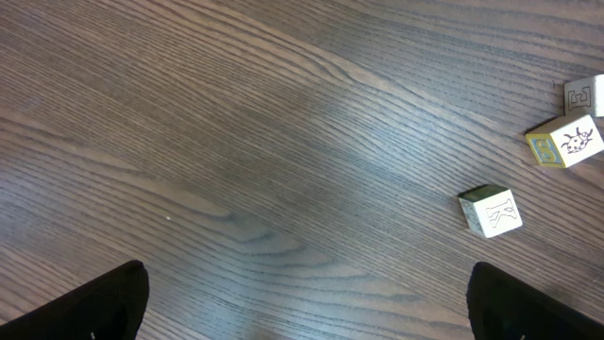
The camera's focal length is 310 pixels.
Advance the TCP 8.2 centimetres along its approach direction: would it remain short of the pale block seen at (583, 90)?
=> yep
what's the in-plane offset to the pale block seen at (583, 90) from the tool tip's line
Reply in plain English.
=> 21.4 centimetres right and 2.5 centimetres up, then it's aligned.
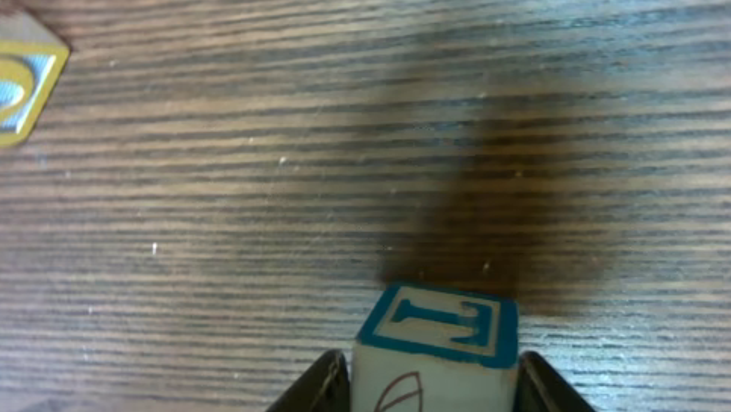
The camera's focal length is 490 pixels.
what's the in-plane offset to the pale block seen at (436, 349) from the tool tip's line
Reply in plain English.
=> 0.1 centimetres right and 1.2 centimetres up, then it's aligned.
